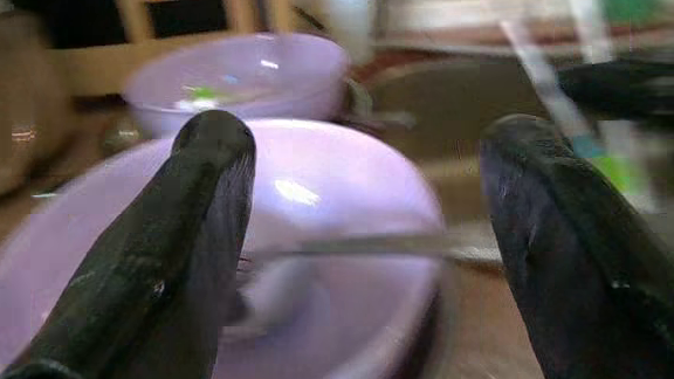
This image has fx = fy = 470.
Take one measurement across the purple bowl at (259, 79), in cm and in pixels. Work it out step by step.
Actual size ≈ 14.3 cm
Endpoints: (123, 94), (345, 71)
Apparent size = sqrt((345 - 123)^2 + (94 - 71)^2) = 223 px
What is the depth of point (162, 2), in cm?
38.4
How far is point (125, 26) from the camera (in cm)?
39.0
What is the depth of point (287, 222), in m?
0.213
